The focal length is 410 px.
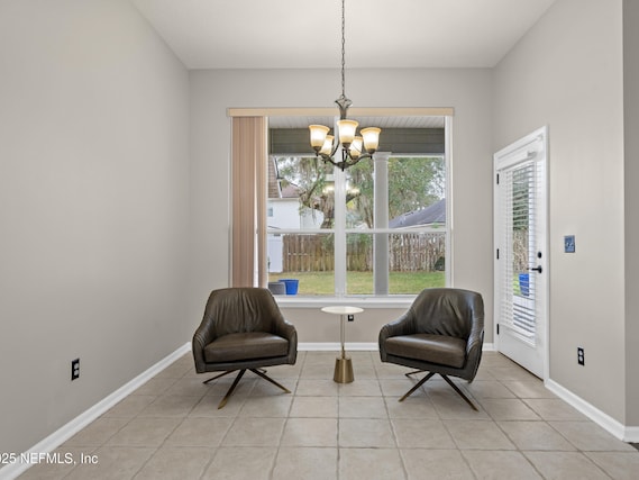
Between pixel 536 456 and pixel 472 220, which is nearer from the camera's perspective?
pixel 536 456

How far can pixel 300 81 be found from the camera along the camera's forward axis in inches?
183

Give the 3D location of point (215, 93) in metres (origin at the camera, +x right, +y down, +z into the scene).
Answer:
(-1.20, -1.68, 4.72)

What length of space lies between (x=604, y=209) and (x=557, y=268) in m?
0.74

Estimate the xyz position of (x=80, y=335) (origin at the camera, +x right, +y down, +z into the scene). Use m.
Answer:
(-1.60, 0.64, 2.77)

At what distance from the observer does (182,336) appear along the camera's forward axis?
4.55m

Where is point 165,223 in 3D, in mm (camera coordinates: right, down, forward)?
(-1525, -168, 4089)

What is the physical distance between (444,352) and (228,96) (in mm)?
3613

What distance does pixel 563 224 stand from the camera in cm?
314

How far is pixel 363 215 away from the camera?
4.79 meters

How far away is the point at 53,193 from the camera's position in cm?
252

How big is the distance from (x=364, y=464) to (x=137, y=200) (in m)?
2.73

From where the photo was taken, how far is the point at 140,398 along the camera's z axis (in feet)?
10.7

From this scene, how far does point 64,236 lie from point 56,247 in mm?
102

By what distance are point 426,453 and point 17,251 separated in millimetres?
2543

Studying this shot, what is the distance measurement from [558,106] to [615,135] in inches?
31.9

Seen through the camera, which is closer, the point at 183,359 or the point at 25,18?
the point at 25,18

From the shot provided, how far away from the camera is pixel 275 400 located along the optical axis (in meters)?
3.17

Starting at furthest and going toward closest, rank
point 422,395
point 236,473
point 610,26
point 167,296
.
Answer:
point 167,296, point 422,395, point 610,26, point 236,473

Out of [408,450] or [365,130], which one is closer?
[408,450]

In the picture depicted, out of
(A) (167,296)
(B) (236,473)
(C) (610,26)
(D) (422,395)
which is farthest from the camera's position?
(A) (167,296)

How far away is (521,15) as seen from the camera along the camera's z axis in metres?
3.51

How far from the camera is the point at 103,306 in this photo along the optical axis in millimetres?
3035
